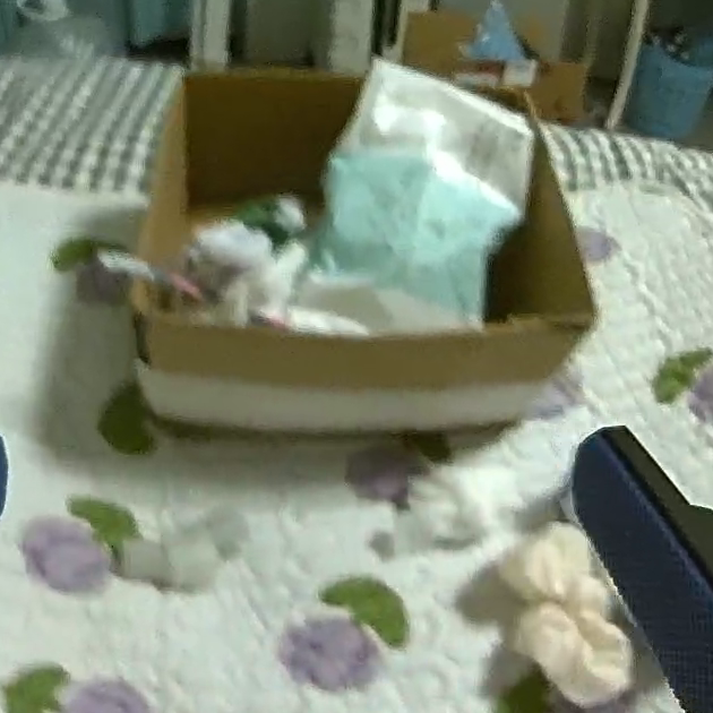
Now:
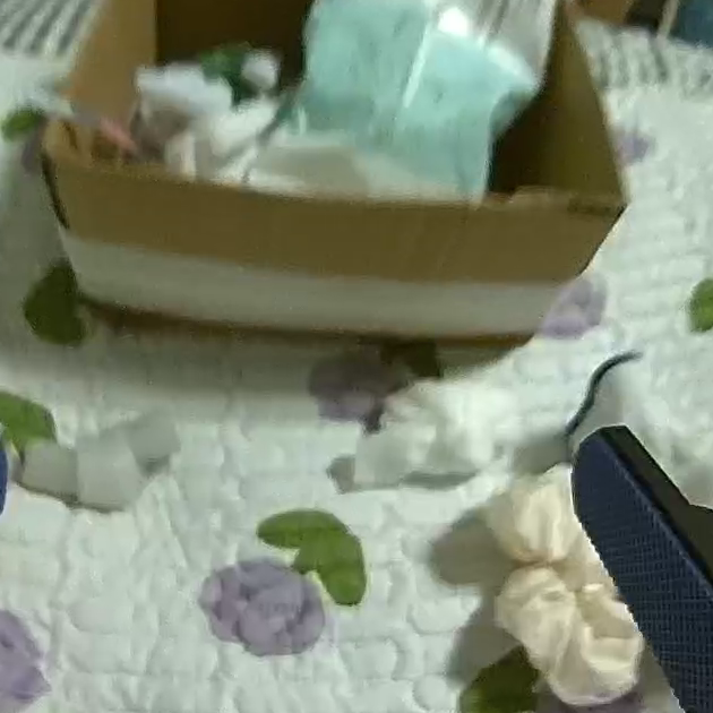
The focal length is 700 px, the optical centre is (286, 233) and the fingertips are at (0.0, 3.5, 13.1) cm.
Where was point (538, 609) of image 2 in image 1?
[548, 634]
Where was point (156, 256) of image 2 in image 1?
[221, 383]
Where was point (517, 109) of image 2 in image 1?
[504, 237]
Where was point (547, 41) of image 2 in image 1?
[526, 176]
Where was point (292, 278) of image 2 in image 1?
[334, 395]
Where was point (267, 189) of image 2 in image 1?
[308, 323]
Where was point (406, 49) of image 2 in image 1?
[414, 198]
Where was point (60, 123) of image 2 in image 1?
[143, 284]
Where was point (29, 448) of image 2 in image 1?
[122, 546]
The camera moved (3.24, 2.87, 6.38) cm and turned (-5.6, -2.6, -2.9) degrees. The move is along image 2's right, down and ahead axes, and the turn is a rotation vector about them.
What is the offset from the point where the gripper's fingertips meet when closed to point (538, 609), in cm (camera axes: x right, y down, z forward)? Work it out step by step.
Match in image 1: (548, 634)
Lens distortion: too large to triangulate
Depth ≈ 19.8 cm
Right of the camera ≈ 8.4 cm
Down from the camera ≈ 12.5 cm
Offset = (right, down, depth) - fingertips = (8.4, 12.5, 19.8) - (0.0, 3.5, 13.1) = (8.4, 9.0, 6.7) cm
Would closing now pinch that exact spot? no
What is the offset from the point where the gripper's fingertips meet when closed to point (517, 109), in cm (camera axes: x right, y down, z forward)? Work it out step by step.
Match in image 1: (504, 237)
Lens distortion: too large to triangulate
Depth ≈ 30.7 cm
Right of the camera ≈ 10.7 cm
Down from the camera ≈ -5.7 cm
Offset = (right, down, depth) - fingertips = (10.7, -5.7, 30.7) - (0.0, 3.5, 13.1) = (10.7, -9.2, 17.6) cm
Would closing now pinch that exact spot? no
